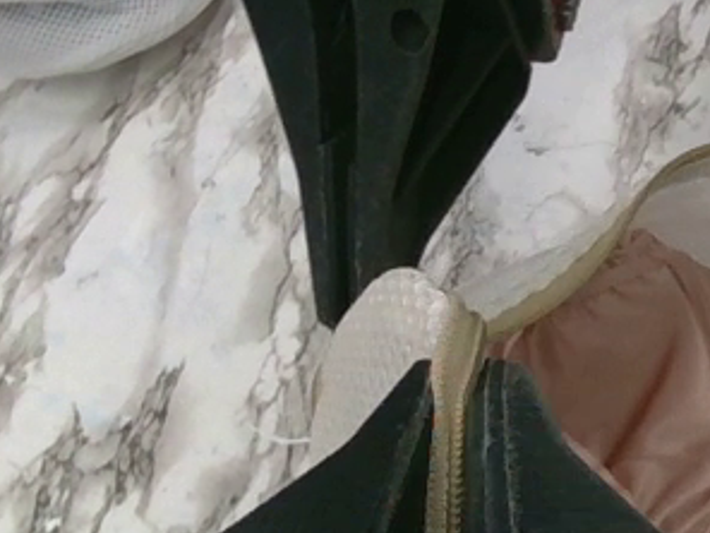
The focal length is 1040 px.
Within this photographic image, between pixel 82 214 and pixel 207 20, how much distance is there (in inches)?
5.38

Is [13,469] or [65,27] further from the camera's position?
[65,27]

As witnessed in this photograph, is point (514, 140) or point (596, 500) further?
point (514, 140)

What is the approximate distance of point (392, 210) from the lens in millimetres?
232

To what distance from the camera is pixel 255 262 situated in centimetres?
53.3

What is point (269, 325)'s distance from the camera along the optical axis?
512 mm

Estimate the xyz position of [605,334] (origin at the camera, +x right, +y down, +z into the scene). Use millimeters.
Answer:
(83, 23, 335)

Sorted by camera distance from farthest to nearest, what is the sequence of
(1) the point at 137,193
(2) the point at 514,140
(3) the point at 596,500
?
1. (1) the point at 137,193
2. (2) the point at 514,140
3. (3) the point at 596,500

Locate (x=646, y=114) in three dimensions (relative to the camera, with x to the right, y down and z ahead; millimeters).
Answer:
(142, -74, 491)

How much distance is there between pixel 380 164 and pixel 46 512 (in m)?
0.35

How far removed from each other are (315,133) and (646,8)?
351 mm

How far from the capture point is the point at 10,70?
0.61 metres

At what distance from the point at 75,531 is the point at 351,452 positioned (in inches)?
16.59

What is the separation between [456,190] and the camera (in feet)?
0.84

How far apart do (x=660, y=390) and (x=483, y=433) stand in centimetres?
23.7

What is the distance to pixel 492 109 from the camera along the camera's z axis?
257mm

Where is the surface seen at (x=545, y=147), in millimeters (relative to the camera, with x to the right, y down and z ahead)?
(95, -58, 503)

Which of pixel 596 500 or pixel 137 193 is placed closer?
pixel 596 500

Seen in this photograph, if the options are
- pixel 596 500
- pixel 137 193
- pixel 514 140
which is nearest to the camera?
pixel 596 500

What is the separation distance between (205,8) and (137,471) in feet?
0.87

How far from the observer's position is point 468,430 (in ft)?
0.37

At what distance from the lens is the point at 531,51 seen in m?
0.25

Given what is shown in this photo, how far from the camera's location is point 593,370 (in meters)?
0.33
